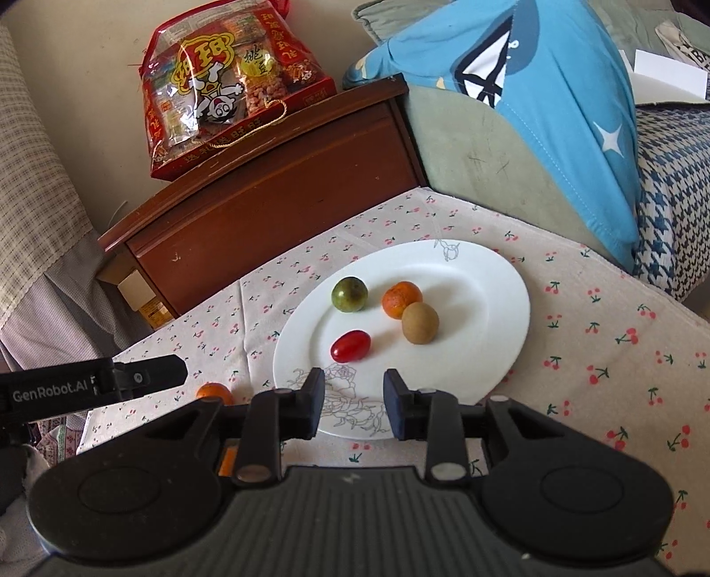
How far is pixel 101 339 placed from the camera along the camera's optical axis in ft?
1.694

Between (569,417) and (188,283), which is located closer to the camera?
(569,417)

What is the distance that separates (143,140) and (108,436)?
722 millimetres

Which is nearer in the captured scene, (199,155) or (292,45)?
(292,45)

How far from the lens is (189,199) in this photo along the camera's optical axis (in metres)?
0.397

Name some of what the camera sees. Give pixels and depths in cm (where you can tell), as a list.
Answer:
- white plate (502, 318): 20.5 cm
- red tomato (350, 346): 23.6 cm
- brown kiwi (419, 323): 21.8 cm
- green fruit (350, 293): 27.5 cm
- loose orange (214, 394)

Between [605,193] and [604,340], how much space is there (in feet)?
0.338

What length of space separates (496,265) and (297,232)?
0.294 metres

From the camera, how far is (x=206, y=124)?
509 millimetres

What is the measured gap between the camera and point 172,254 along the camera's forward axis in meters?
0.433

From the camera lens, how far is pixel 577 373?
157 millimetres

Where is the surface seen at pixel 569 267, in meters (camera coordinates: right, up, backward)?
(0.167, 0.024, -0.210)

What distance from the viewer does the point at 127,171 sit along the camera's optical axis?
0.681m

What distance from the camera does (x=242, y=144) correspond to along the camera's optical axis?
1.205 ft

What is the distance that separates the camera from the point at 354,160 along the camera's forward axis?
42.7 cm

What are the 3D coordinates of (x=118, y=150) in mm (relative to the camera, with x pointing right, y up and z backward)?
(-608, 389, -645)

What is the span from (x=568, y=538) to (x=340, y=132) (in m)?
0.453

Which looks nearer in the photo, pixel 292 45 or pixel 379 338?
pixel 379 338
